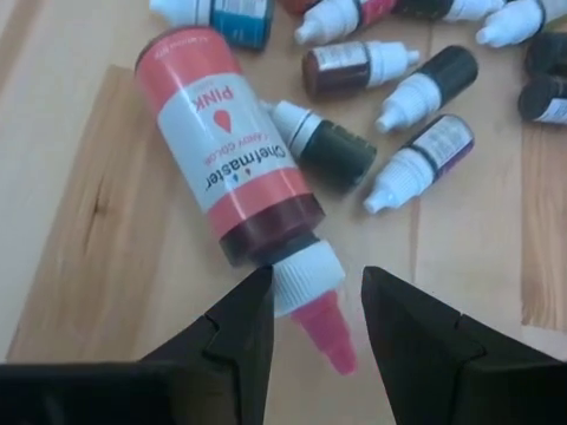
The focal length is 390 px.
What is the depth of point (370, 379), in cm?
13.4
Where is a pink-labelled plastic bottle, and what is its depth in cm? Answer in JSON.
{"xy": [228, 149], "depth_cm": 11.3}
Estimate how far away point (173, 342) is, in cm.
6.4
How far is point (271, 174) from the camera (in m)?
0.114
